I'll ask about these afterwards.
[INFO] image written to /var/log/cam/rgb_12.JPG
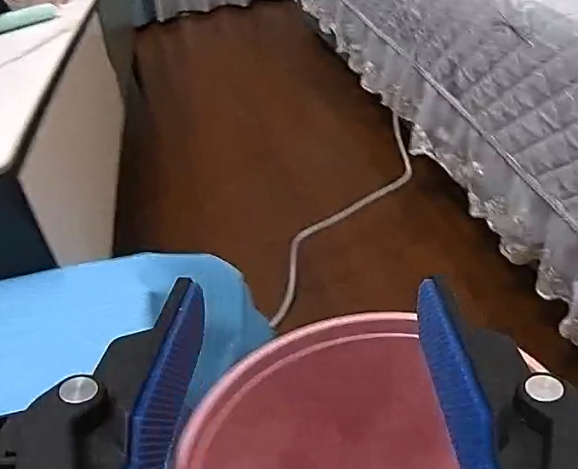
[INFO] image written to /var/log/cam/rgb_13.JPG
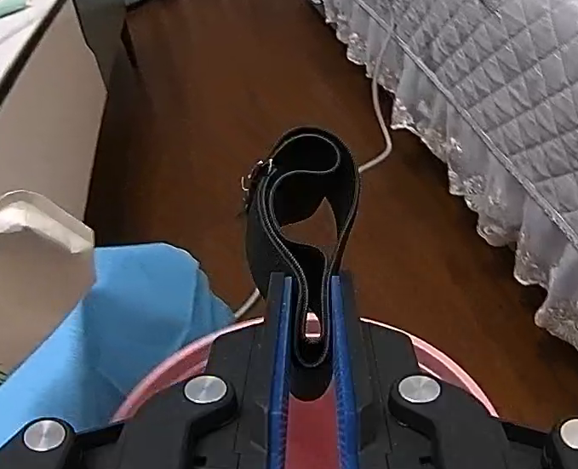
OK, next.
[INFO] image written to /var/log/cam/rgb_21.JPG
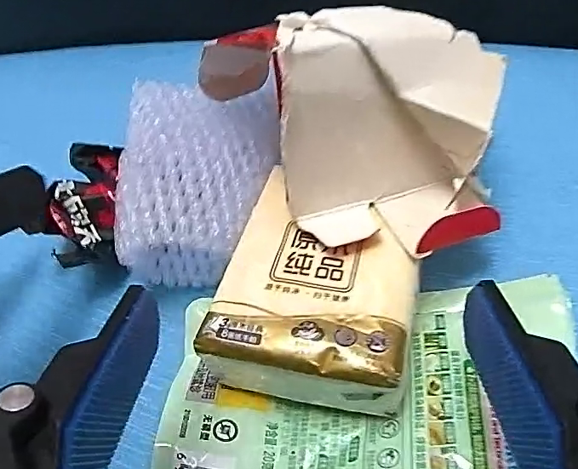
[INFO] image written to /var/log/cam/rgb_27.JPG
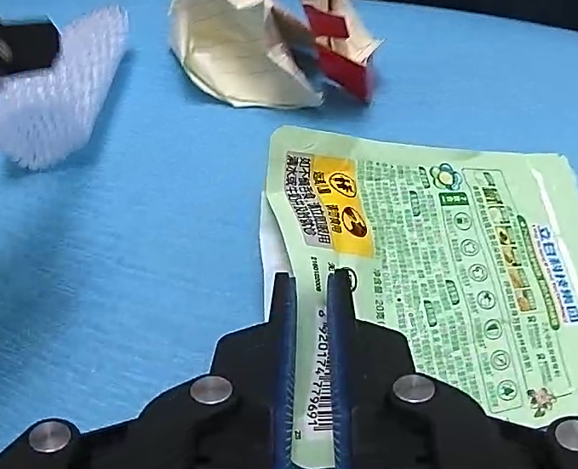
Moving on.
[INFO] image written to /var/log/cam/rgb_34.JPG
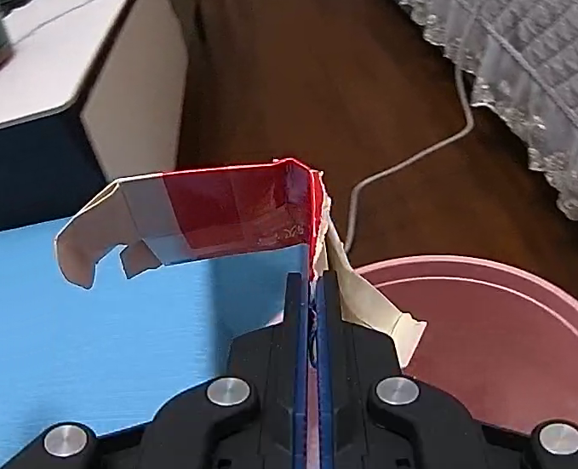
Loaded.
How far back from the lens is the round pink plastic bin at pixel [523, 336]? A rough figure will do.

Approximately 14 inches.

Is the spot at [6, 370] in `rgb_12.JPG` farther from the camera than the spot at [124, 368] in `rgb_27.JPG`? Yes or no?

Yes.

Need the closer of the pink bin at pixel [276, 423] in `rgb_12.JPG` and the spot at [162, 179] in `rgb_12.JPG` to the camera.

The pink bin at pixel [276, 423] in `rgb_12.JPG`.

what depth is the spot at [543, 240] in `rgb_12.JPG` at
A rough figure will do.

Approximately 24 inches.

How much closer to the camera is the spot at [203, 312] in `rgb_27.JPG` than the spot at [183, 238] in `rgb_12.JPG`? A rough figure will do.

30 inches.

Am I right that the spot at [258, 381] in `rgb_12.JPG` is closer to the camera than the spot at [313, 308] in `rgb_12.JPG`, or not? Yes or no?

Yes.

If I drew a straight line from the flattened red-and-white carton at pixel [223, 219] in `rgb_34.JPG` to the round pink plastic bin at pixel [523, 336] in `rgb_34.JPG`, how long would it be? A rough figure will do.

Approximately 11 inches.

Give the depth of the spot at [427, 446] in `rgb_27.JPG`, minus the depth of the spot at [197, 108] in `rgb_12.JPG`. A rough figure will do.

-51 inches.

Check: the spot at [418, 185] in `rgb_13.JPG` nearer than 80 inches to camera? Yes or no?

Yes.

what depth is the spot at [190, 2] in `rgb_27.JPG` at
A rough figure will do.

Approximately 9 inches.

